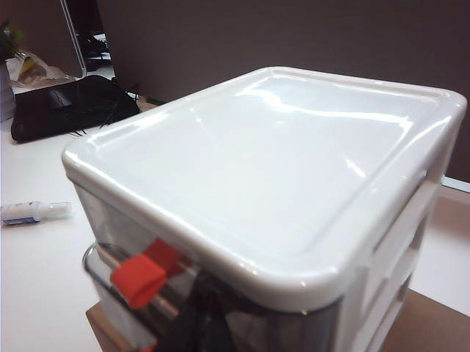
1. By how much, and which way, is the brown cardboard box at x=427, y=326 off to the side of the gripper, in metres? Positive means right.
0.138
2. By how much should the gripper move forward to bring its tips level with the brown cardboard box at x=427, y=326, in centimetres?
8.4
